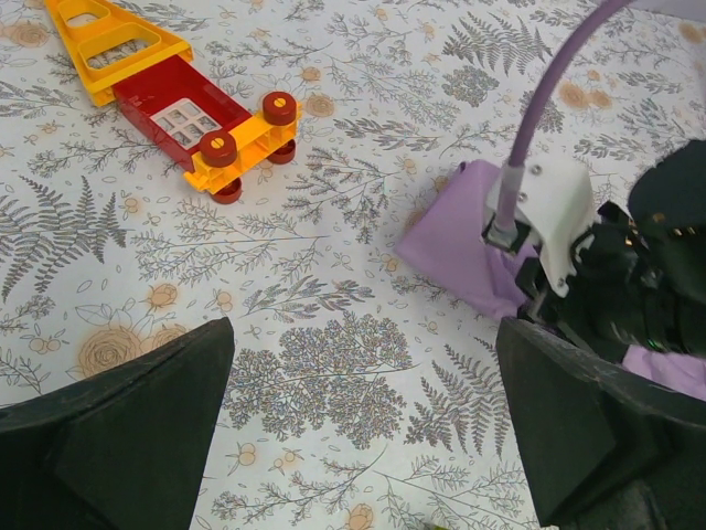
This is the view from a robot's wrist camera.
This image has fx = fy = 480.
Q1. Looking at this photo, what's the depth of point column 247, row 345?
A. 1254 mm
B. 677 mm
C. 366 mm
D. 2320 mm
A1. C.

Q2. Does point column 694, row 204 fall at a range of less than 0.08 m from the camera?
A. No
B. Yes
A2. A.

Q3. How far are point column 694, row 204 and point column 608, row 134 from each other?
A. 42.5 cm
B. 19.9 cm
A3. A.

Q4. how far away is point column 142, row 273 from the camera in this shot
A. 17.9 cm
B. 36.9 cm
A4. B.

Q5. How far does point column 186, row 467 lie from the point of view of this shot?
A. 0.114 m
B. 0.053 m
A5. A.

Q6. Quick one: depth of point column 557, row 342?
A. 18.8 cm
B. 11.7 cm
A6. B.

